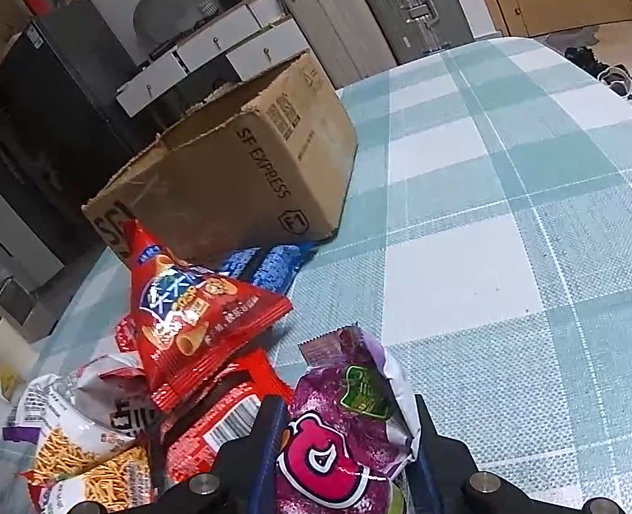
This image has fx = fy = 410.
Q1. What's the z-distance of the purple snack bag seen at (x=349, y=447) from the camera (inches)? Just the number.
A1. 3.6

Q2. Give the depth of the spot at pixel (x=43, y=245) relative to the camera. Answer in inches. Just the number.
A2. 113.1

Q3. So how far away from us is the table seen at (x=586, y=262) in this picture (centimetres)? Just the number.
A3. 16.8

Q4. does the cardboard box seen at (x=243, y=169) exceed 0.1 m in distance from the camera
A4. Yes.

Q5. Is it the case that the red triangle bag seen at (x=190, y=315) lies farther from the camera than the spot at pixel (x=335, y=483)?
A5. Yes.

